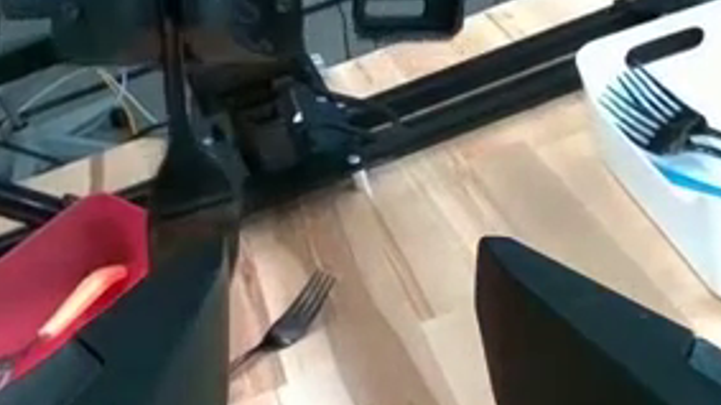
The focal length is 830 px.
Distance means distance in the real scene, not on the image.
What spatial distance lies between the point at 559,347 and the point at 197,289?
37mm

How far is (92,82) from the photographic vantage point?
113.52 inches

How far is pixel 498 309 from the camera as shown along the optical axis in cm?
10.0

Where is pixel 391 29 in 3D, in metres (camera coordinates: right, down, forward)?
(0.010, -0.059, 0.276)

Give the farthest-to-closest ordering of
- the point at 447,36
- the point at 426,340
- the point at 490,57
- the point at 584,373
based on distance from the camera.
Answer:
the point at 490,57, the point at 426,340, the point at 447,36, the point at 584,373

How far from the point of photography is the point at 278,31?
0.245 metres

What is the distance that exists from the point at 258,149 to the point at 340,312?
157 millimetres

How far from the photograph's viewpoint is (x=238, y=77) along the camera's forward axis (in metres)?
0.599

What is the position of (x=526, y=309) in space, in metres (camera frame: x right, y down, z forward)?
(0.017, 0.011, 0.091)

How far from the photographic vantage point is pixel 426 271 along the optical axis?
56.0cm

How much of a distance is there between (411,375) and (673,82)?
0.275 metres

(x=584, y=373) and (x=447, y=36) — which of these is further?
(x=447, y=36)

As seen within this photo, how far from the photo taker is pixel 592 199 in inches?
22.56

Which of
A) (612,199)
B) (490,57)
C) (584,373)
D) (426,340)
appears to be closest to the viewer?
(584,373)

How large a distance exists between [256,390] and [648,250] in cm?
25.6

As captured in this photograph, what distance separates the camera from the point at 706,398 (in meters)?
0.069

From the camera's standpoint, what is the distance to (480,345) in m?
0.501

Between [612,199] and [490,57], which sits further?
[490,57]

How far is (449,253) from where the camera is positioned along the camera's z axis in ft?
1.862

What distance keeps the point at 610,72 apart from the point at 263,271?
0.913 feet

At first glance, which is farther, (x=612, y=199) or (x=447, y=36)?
(x=612, y=199)

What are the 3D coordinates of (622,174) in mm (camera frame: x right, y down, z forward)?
(173, -20, 563)

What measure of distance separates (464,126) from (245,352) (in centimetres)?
26.0
